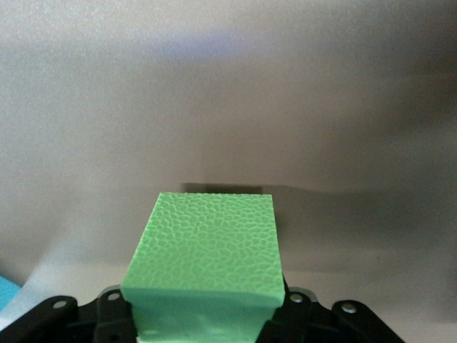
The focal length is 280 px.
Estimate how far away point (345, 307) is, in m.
0.105
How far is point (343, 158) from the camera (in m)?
0.147
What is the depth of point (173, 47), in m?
0.126
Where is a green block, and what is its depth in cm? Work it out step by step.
Location: (202, 282)
Edge pixels: (128, 267), (280, 267)
Size in pixels = 280 − 128 = 152 px
True size ≈ 5.9 cm
Depth = focal length × true size ÷ size in pixels = 280 × 5.9 ÷ 152 = 10.9 cm
